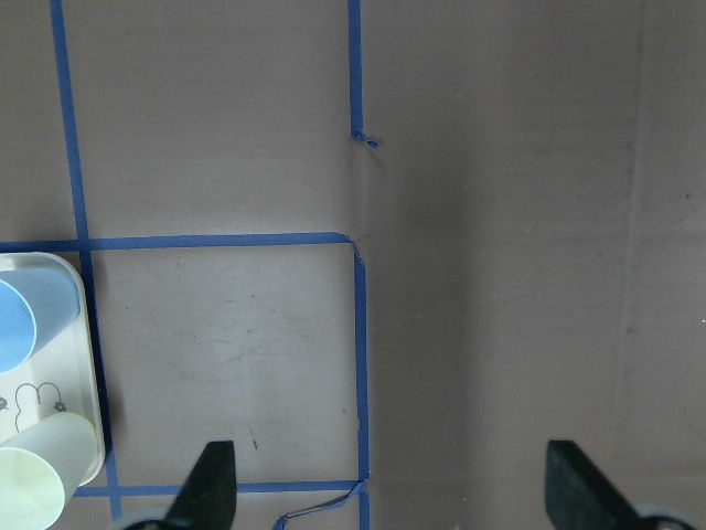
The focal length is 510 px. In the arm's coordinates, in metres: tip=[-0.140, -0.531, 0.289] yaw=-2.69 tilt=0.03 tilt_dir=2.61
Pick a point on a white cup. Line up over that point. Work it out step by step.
White cup: at (47, 458)
Going straight down, the gripper lands at: (366, 285)
Gap right in the picture ≈ -0.253 m
Gap up in the picture ≈ -0.116 m
Picture right, in the arm's axes = (cos(yaw), sin(yaw)) = (cos(-2.69), sin(-2.69)) = (-0.900, -0.436)
Picture up, in the arm's axes = (-sin(yaw), cos(yaw)) = (0.436, -0.900)
Move = gap right × picture right + gap up × picture up = -0.253 × (-0.900, -0.436) + (-0.116) × (0.436, -0.900) = (0.177, 0.215) m
Target = tip + move = (-0.140, -0.531) + (0.177, 0.215) = (0.037, -0.316) m
Distance to move = √(0.177² + 0.215²) = 0.278 m
Lined up to begin with (within 0.02 m)? 0.278 ≥ 0.02, so no
